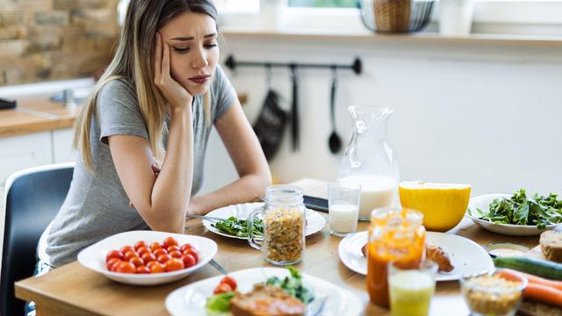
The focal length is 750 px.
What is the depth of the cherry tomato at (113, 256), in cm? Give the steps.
Endpoints: (105, 258), (122, 255)
Actual span ≈ 3.2 cm
Apparent span = √((122 − 105)² + (258 − 255)²) = 17 px
Depth = focal length × actual span ÷ apparent span = 750 × 3.2 ÷ 17 = 141.2 cm
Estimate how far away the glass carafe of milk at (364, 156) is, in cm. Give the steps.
Endpoints: (367, 106), (367, 220)
Actual span ≈ 26.7 cm
Apparent span = 220 − 106 = 114 px
Depth = focal length × actual span ÷ apparent span = 750 × 26.7 ÷ 114 = 175.7 cm
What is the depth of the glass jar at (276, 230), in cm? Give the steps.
Endpoints: (277, 185), (277, 265)
Actual span ≈ 15.6 cm
Apparent span = 265 − 185 = 80 px
Depth = focal length × actual span ÷ apparent span = 750 × 15.6 ÷ 80 = 146.2 cm
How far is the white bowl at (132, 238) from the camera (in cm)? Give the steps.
Endpoints: (77, 257), (214, 257)
Actual span ≈ 26.1 cm
Apparent span = 214 − 77 = 137 px
Depth = focal length × actual span ÷ apparent span = 750 × 26.1 ÷ 137 = 142.9 cm
